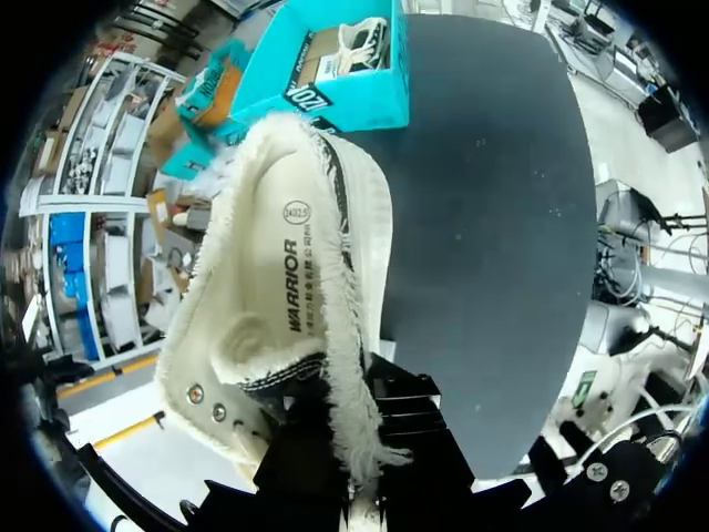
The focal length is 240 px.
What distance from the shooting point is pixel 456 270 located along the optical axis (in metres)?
0.362

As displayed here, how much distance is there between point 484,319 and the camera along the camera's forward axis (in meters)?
0.353

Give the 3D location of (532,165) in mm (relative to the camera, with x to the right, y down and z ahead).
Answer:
(300, -188, 299)

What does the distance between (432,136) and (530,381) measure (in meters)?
0.492

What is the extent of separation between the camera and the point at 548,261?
1.008 feet

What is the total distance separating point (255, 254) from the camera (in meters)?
0.112

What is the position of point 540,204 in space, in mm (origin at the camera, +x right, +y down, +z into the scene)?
(306, -116, 303)

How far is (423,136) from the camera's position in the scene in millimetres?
354

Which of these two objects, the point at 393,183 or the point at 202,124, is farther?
the point at 202,124

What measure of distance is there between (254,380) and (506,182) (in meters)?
0.423

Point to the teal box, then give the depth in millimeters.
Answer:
(343,84), 243 millimeters

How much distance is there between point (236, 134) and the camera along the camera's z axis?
119.2 cm

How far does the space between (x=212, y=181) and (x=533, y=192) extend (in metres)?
1.677

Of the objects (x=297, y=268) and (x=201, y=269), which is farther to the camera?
(x=297, y=268)

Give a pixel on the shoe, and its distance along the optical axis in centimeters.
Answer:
(277, 333), 11.3 centimeters

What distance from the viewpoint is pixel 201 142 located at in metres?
1.057

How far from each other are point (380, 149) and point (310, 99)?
0.514ft

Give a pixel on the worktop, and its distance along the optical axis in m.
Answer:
(487, 223), 0.339 m

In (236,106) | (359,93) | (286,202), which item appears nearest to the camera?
(286,202)

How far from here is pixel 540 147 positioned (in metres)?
0.287
